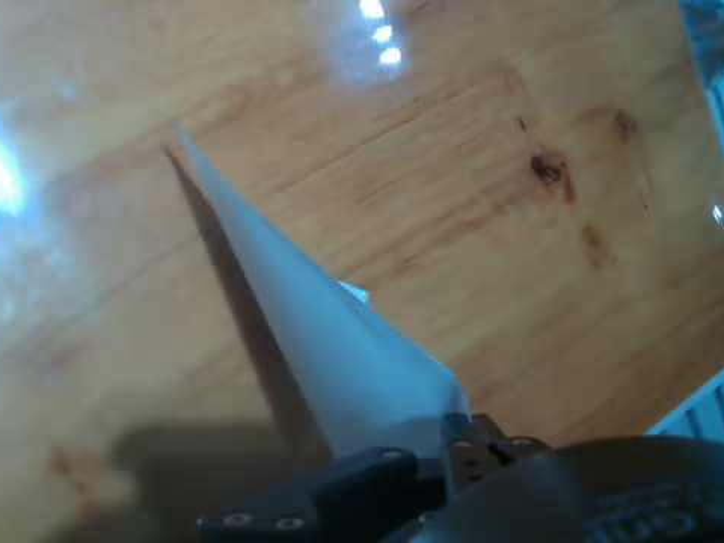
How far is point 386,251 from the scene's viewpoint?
21.05 inches

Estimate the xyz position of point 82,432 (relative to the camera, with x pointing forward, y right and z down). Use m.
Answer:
(0.432, -0.178, 0.102)

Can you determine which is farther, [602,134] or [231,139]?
[602,134]

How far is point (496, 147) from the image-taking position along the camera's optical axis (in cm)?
58.4

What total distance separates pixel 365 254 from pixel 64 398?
234 mm

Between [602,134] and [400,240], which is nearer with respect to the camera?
[400,240]

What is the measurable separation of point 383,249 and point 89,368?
230mm

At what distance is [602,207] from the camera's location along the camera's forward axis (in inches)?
25.02

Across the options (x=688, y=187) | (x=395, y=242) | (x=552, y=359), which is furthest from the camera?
(x=688, y=187)

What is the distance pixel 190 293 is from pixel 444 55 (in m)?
0.284

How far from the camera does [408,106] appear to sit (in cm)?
54.6

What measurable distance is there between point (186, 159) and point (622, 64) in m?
0.427

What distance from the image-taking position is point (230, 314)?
1.566 ft

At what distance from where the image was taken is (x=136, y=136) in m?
0.453

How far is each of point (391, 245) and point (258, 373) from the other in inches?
5.68

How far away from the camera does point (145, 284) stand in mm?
453

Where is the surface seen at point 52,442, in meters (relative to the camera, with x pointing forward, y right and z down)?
(0.424, -0.193, 0.107)

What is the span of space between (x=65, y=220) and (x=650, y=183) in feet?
1.717

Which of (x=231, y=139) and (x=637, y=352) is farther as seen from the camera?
(x=637, y=352)

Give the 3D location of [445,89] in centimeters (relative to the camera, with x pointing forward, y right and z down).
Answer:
(56.3, 6.9, -14.9)

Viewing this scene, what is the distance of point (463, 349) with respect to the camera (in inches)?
22.20

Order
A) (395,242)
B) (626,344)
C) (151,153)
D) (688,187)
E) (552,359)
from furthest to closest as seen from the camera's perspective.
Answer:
(688,187), (626,344), (552,359), (395,242), (151,153)

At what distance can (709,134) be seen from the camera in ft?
2.307
